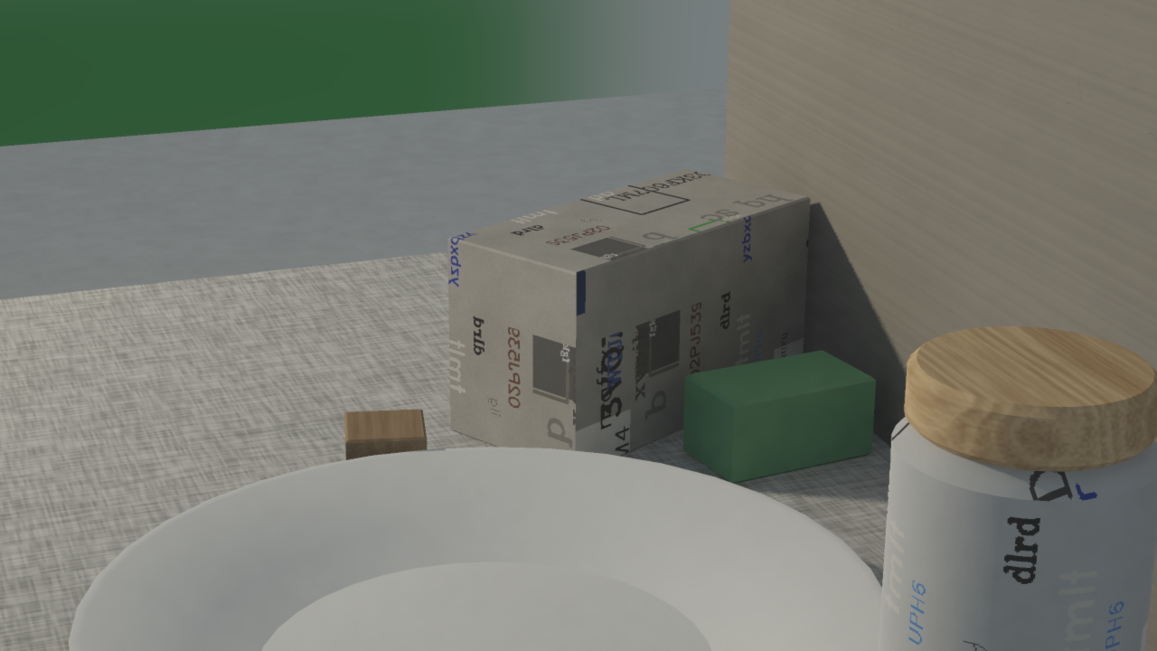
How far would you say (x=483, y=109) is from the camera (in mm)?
5289

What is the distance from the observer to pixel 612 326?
687mm

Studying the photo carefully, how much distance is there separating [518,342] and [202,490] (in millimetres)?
120

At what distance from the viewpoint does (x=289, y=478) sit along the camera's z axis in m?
0.63

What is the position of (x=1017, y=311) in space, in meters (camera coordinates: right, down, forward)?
(0.138, -0.004, 0.619)

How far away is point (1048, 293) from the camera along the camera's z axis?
1.966 ft

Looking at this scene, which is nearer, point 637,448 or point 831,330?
point 637,448

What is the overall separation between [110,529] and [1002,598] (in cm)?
32.7

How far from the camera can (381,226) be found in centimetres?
423.3

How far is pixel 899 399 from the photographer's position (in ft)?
2.32

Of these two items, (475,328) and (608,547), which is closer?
(608,547)

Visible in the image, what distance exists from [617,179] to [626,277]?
394.1cm

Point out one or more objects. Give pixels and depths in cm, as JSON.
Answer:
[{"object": "jar", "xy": [1021, 495], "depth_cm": 42.5}, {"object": "block", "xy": [778, 416], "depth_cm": 68.4}]

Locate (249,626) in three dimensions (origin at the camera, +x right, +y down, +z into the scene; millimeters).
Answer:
(-95, 87, 571)

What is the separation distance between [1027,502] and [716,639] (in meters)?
0.16

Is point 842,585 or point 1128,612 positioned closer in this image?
point 1128,612

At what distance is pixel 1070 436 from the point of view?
42.1 cm

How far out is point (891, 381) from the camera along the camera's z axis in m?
0.71
